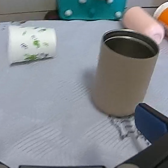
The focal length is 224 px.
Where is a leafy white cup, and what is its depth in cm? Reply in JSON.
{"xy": [33, 44], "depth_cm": 37.4}
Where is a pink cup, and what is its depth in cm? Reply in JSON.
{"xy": [143, 22], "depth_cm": 47.2}
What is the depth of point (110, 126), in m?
0.288
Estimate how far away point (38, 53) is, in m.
0.386
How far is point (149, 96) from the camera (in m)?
0.340
